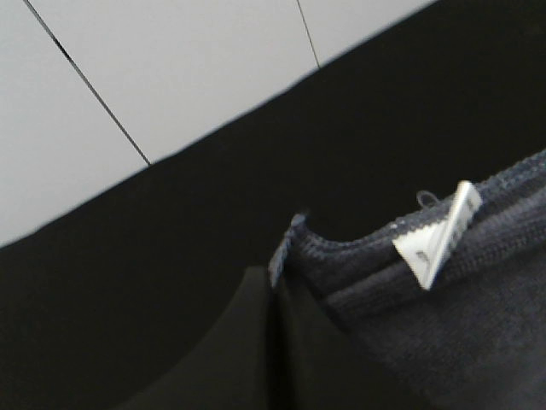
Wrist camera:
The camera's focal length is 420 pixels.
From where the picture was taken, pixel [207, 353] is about 0.075 m away.
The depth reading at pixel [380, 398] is 0.061 m.
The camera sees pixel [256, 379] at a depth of 0.067 m.
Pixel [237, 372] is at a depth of 0.068 m.
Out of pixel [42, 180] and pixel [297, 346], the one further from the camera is pixel [42, 180].
